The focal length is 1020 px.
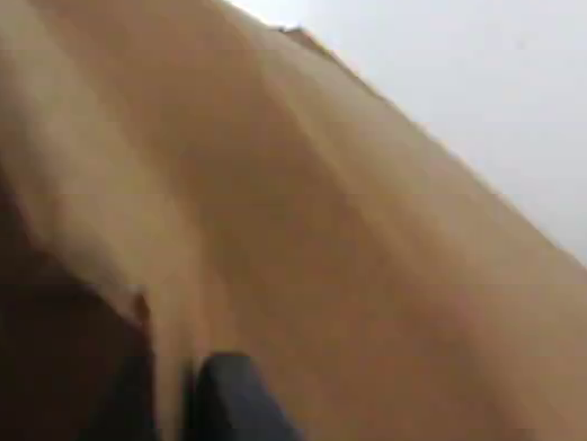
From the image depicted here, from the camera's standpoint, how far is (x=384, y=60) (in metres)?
0.475

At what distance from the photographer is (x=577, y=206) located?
15.70 inches

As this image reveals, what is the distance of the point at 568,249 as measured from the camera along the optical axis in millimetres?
396

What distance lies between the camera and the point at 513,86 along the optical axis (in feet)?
1.400

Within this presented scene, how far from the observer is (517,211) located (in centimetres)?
39.4

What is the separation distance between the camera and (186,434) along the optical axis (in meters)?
0.106

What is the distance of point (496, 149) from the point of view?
0.426 m

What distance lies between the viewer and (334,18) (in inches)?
19.77

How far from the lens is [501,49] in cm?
43.4
